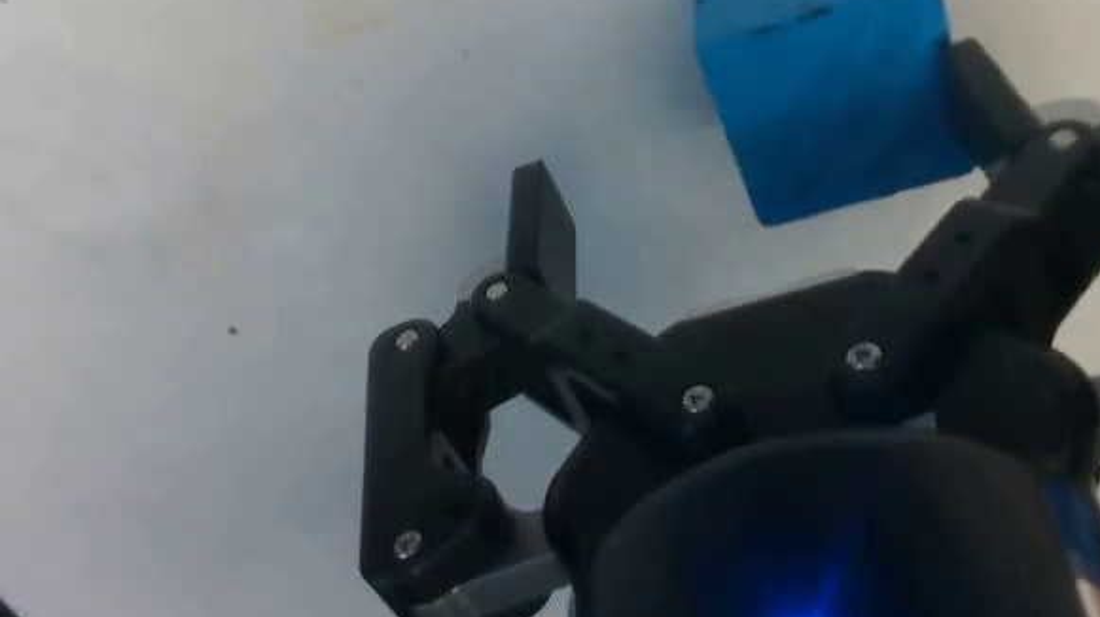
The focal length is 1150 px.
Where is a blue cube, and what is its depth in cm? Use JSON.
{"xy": [822, 48], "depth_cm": 22.3}
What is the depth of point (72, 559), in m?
0.435
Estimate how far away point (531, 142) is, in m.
0.310
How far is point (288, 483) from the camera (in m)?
0.401
